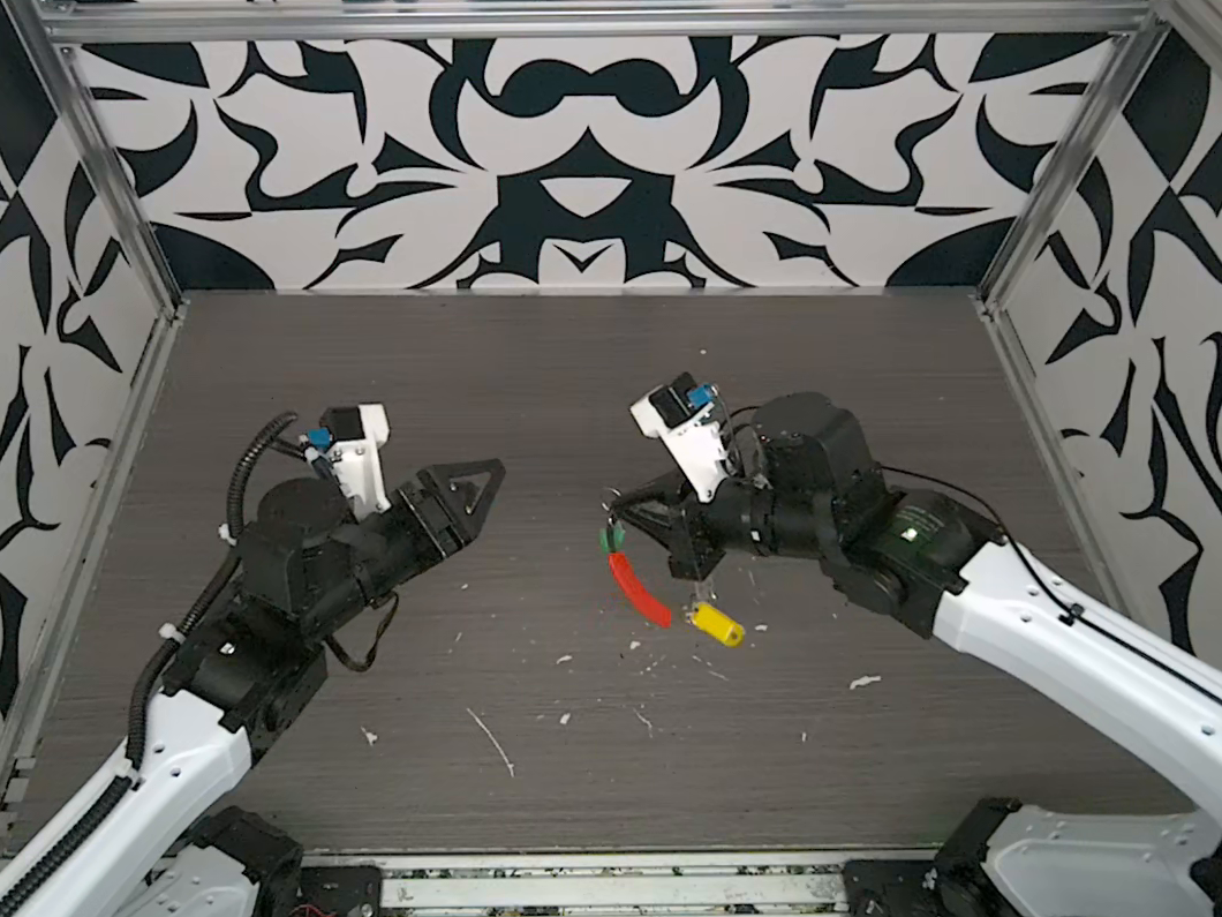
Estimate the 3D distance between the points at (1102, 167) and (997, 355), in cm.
27.2
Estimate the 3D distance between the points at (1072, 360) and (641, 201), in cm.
59.2
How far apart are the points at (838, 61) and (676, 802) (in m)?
0.823
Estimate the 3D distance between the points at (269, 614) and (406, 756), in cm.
34.0
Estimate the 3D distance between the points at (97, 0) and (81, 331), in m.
0.380
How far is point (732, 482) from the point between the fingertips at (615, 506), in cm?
11.9
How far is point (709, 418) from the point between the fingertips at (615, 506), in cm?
12.9
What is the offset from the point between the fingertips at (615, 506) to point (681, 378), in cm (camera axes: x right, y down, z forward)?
4.3, -10.8, -8.7
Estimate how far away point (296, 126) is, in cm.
107.3
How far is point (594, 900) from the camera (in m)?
0.763
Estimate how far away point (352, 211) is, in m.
1.176
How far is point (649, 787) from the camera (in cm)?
82.3
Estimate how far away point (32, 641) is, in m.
0.960
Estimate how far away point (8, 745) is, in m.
0.892
